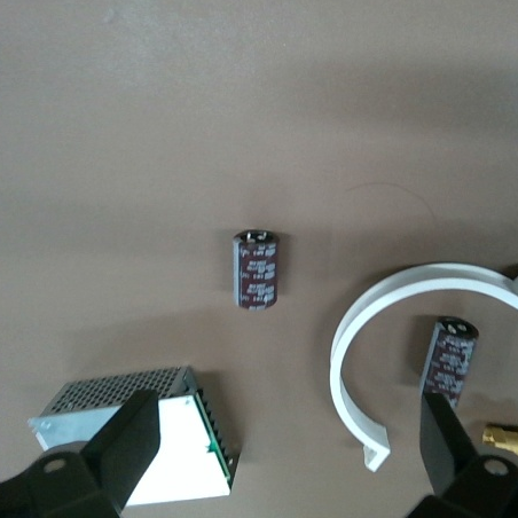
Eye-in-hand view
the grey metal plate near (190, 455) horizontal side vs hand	left
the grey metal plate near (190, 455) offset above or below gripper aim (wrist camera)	down 4.2 in
